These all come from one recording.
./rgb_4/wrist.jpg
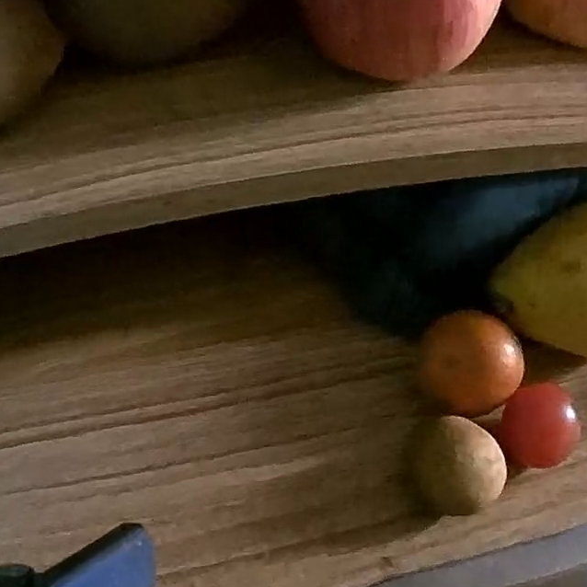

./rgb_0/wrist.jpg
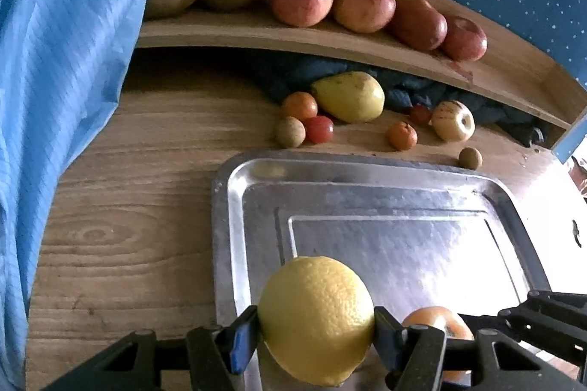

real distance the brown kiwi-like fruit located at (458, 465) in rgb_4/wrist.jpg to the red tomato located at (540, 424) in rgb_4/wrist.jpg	1.2 inches.
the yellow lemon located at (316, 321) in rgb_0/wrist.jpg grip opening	2.1 inches.
